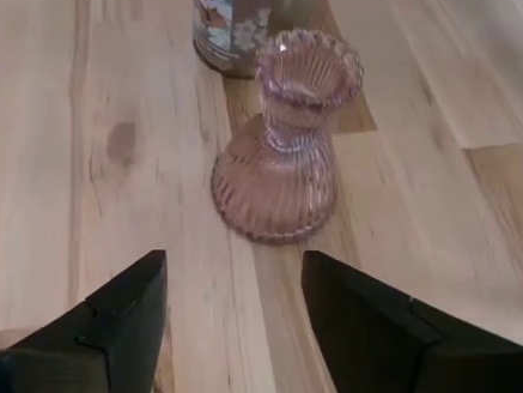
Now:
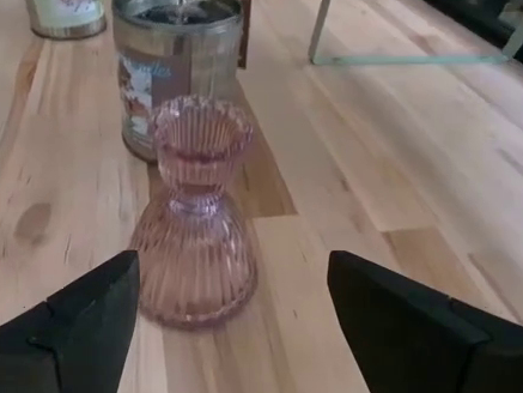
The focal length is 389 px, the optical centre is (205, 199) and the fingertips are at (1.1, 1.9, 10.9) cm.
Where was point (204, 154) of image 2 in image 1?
[309, 98]
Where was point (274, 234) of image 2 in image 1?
[352, 151]
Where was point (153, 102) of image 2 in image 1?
[234, 15]
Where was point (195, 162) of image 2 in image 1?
[300, 107]
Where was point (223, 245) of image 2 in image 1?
[308, 174]
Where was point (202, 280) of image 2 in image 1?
[288, 204]
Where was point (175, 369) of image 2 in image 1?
[265, 280]
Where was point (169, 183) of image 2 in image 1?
[267, 119]
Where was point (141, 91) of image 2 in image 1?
[221, 2]
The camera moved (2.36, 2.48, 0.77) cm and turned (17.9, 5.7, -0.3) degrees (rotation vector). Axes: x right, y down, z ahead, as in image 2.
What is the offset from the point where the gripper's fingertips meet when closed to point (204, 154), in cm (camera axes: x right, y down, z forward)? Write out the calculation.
Match in image 1: (309, 98)
Lens distortion: small
Corrected for the turn = (309, 98) rotated by (-17.9, -5.7, 0.3) degrees = (266, 223)
Shift in y = 223 - 154 = 69 px
Pixels from centre = 223 - 199 = 24 px
Depth = (focal length × move down - pixels from centre × move ahead) / shift = (389 × 2.48 - 24 × 0.77) / 69 = (964.72 - 18.48) / 69 = 946.24 / 69 = 13.7 cm
Right of the camera = (x - centre x) × depth / focal length = (204 - 205) × 13.7 / 389 = 0.0 cm
Down from the camera = (y - centre y) × depth / focal length = (154 - 199) × 13.7 / 389 = -1.6 cm
Offset = (right, down, depth) - fingertips = (0.0, -1.6, 13.7) - (1.1, 1.9, 10.9) = (-1.1, -3.5, 2.8) cm
Between the fingers? no
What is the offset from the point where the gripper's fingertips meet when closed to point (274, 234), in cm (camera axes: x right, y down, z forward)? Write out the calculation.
Match in image 1: (352, 151)
Lens distortion: small
Corrected for the turn = (352, 151) rotated by (-17.9, -5.7, 0.3) degrees = (310, 274)
Shift in y = 274 - 234 = 40 px
Pixels from centre = 274 - 199 = 75 px
Depth = (focal length × move down - pixels from centre × move ahead) / shift = (389 × 2.48 - 75 × 0.77) / 40 = (964.72 - 57.75) / 40 = 906.97 / 40 = 22.7 cm
Right of the camera = (x - centre x) × depth / focal length = (274 - 205) × 22.7 / 389 = 4.0 cm
Down from the camera = (y - centre y) × depth / focal length = (234 - 199) × 22.7 / 389 = 2.0 cm
Offset = (right, down, depth) - fingertips = (4.0, 2.0, 22.7) - (1.1, 1.9, 10.9) = (2.9, 0.1, 11.8) cm
Between the fingers? no
